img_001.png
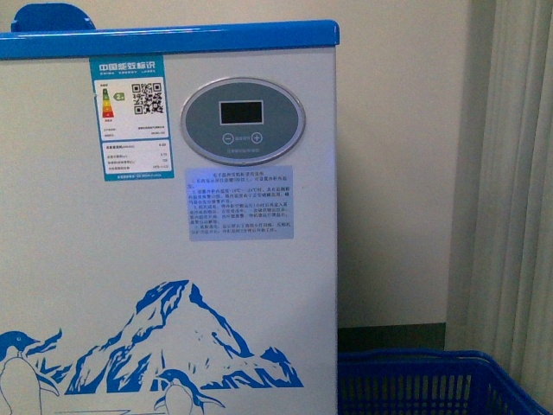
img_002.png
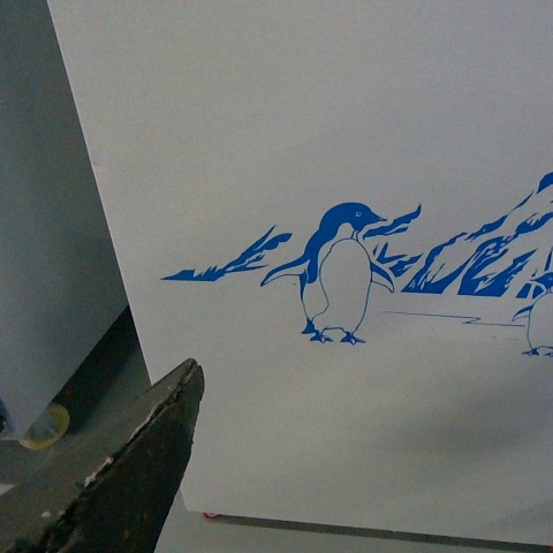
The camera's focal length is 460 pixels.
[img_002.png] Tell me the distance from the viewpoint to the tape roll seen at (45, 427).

0.654m, roughly.

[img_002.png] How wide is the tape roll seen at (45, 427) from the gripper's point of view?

Probably around 0.045m.

